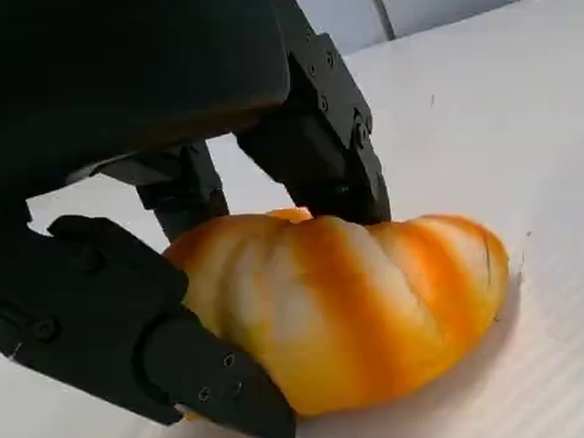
Q: Tell me the distance from the viewpoint to the surface at x=472, y=94.
A: 1009 millimetres
B: 643 millimetres
C: 410 millimetres
D: 262 millimetres
A: D
Q: How do the surface at x=524, y=326 and the surface at x=379, y=146 compare, which is closer to the camera?
A: the surface at x=524, y=326
B: the surface at x=379, y=146
A: A
Q: Kindly provide the distance between the surface at x=401, y=146 and the surface at x=472, y=94.
A: 52 millimetres
B: 98 millimetres
A: A
Q: Tell me how far into the scene the surface at x=400, y=147 sits, measured from the camera.
A: 175 millimetres
B: 248 millimetres
C: 352 millimetres
A: B
Q: Please give distance of the surface at x=400, y=147 from the surface at x=379, y=146.
A: 15 millimetres
